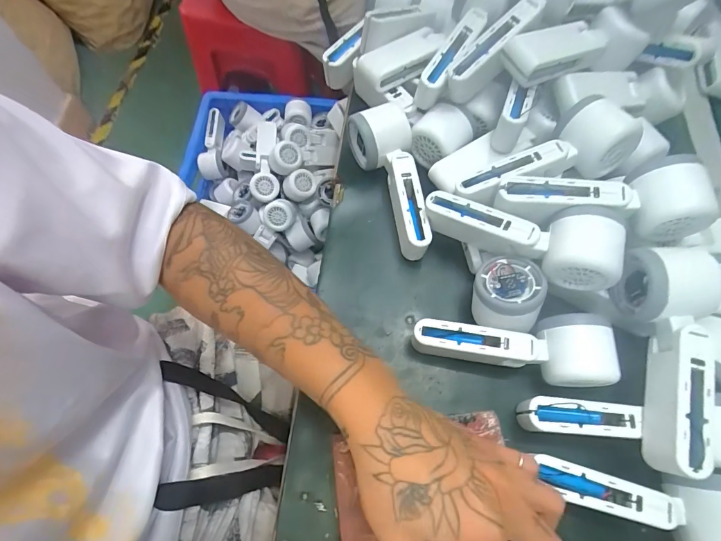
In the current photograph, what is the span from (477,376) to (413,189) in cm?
18.8

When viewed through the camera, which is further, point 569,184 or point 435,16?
point 435,16

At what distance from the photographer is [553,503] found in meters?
0.238

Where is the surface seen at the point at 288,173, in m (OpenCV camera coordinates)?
(-0.144, -0.193, 0.775)

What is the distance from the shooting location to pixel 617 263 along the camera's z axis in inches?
11.18

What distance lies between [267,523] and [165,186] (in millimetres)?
402

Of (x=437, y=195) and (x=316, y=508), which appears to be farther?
(x=437, y=195)

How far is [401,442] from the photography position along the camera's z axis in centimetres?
22.8

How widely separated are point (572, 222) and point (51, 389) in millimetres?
395

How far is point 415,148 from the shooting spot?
1.356 feet

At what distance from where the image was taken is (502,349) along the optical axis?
1.023 feet

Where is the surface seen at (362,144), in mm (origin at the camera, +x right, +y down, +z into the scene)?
(3, -130, 400)

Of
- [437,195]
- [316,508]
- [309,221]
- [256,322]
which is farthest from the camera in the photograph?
[309,221]

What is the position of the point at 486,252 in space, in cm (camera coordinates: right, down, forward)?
(12.1, -1.7, 36.6)

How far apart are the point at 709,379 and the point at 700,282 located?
7.2 centimetres

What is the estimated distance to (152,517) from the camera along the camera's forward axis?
0.370 meters

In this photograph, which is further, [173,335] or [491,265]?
[173,335]

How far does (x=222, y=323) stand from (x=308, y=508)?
163mm

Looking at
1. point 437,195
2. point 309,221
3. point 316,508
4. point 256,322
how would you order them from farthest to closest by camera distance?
point 309,221 → point 437,195 → point 316,508 → point 256,322

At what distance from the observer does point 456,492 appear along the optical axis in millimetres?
214

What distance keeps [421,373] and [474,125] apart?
261 mm

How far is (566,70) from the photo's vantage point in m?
0.374

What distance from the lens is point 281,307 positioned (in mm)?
273
